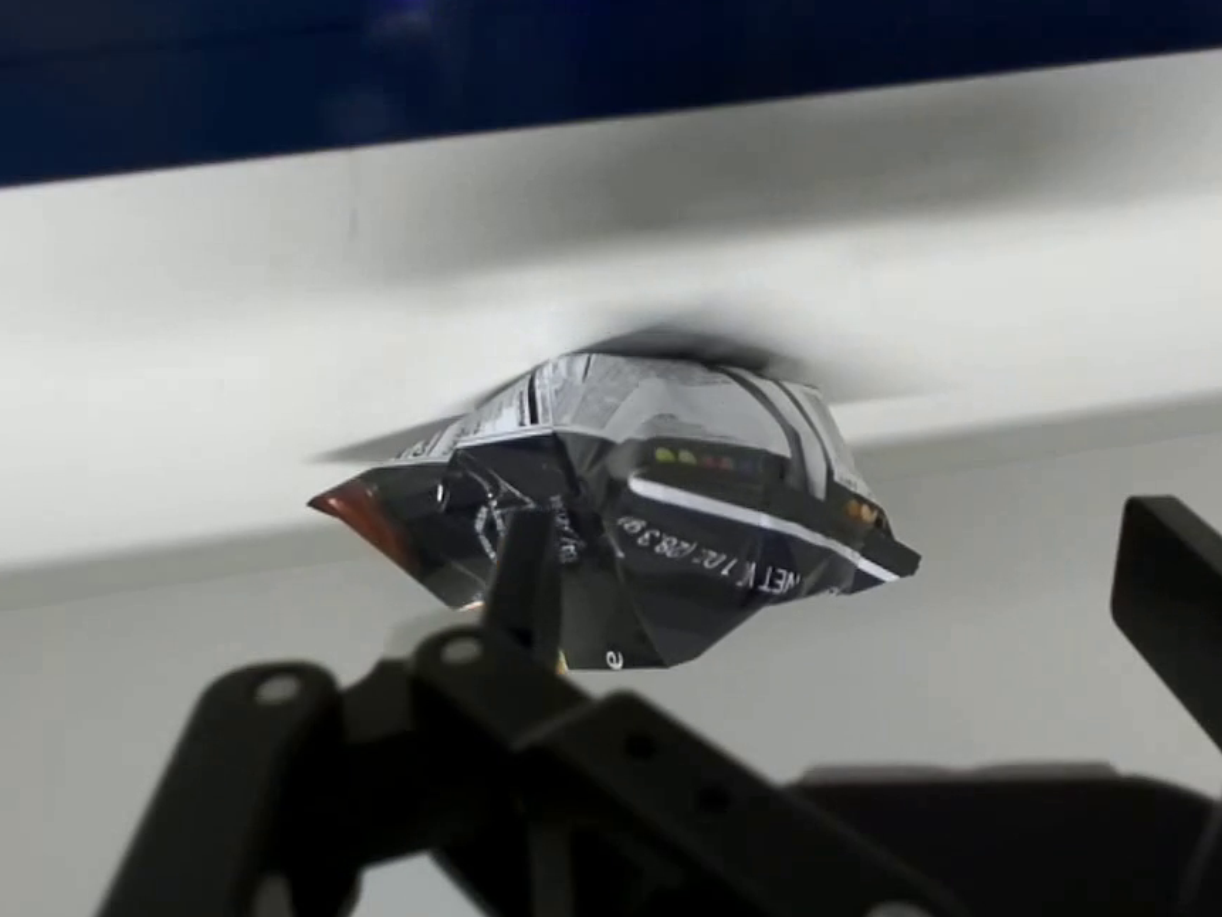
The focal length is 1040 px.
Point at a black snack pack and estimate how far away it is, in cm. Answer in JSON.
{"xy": [680, 454], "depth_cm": 26.5}
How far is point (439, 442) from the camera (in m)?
0.29
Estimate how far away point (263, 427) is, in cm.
28.5
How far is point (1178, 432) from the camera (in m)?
0.48
